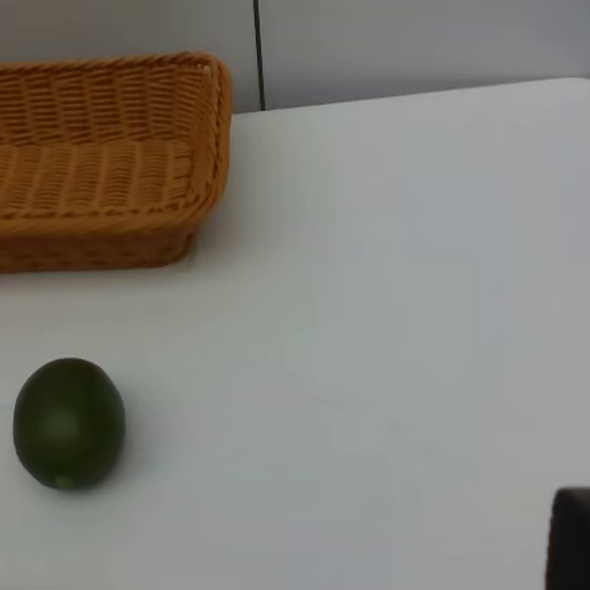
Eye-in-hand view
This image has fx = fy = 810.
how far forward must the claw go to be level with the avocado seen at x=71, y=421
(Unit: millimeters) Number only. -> 262
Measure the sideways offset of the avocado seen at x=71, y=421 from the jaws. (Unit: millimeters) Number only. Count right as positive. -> -83
